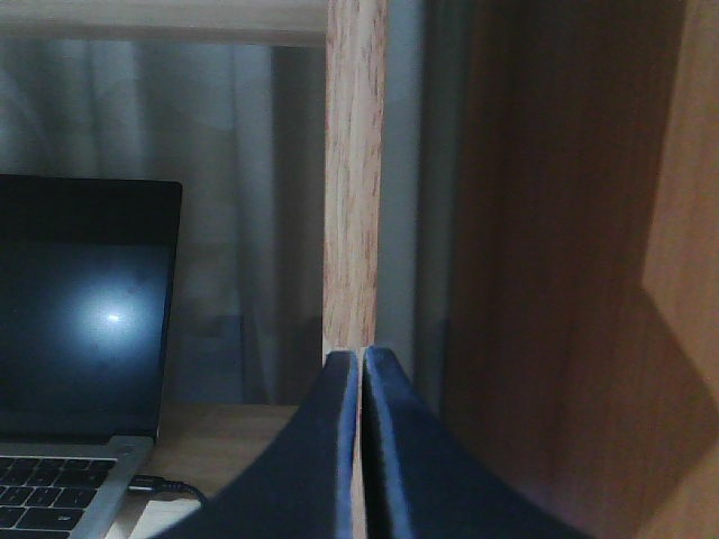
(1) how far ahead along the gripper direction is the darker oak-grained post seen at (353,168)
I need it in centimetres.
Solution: Around 7.8 cm forward.
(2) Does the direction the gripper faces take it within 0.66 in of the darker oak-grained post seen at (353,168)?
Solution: no
